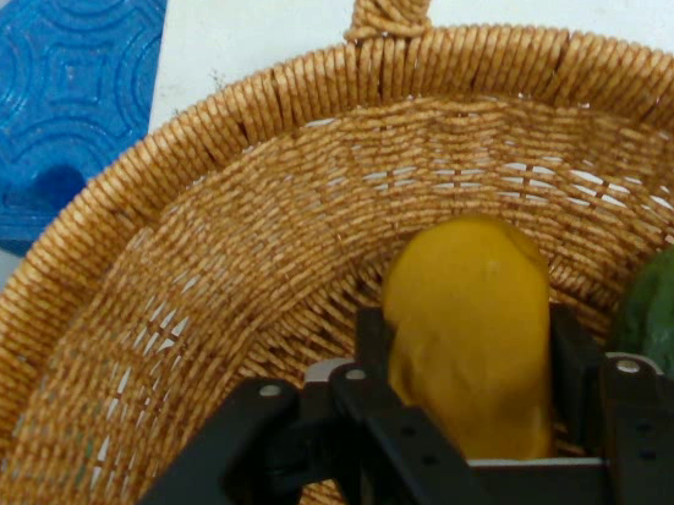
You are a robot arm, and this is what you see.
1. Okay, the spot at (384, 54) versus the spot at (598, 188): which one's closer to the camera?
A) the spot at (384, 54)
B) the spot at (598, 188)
A) the spot at (384, 54)
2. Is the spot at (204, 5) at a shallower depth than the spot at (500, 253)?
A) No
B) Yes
A) No
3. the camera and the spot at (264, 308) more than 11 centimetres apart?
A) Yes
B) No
A) Yes
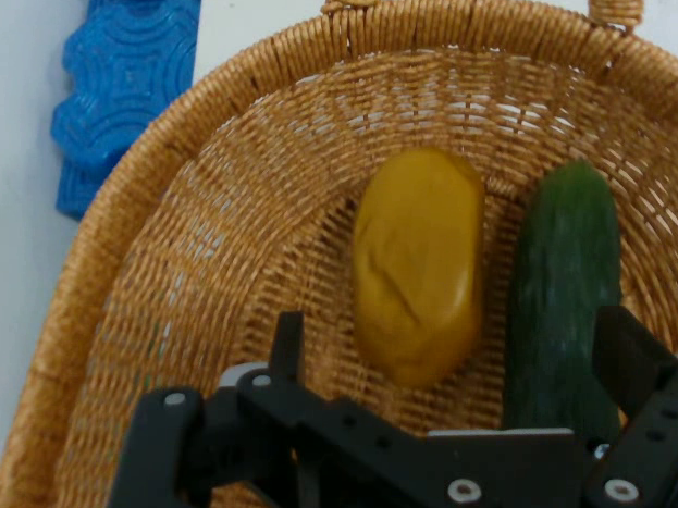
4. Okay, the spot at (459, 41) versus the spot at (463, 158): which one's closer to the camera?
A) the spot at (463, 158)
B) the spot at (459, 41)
B) the spot at (459, 41)
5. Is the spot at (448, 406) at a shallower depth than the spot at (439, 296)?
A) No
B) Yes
A) No
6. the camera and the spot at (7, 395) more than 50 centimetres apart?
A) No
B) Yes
A) No
